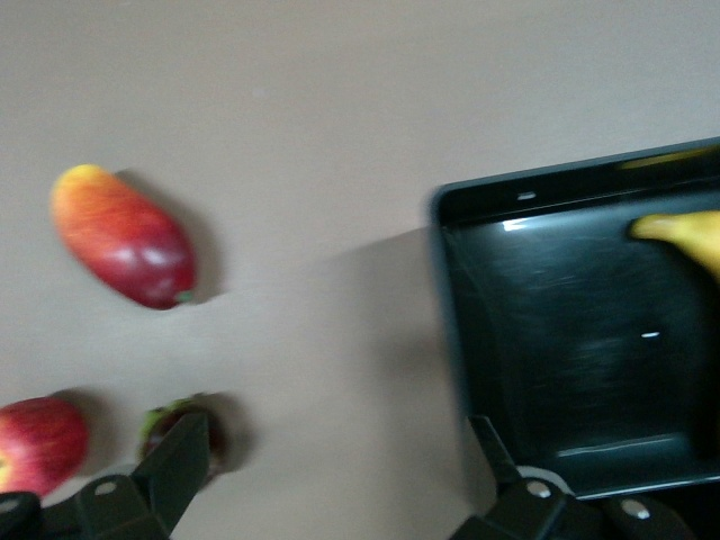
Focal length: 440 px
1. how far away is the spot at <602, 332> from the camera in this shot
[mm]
Close to 320mm.
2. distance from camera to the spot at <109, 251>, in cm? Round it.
Around 28cm.
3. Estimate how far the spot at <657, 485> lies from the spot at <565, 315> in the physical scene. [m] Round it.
They're about 0.14m apart.
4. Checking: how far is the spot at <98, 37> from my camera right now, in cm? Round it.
It's about 34cm away.
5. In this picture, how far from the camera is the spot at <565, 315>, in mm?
I'd say 322mm.
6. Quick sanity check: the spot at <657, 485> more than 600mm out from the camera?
no
